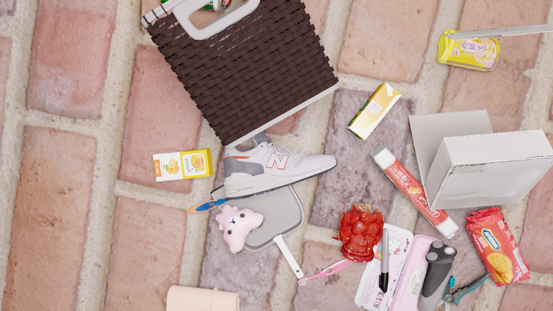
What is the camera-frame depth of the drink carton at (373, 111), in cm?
81.6
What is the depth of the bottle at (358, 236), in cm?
83.1
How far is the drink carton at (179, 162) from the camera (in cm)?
85.6
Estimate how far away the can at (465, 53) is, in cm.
79.1
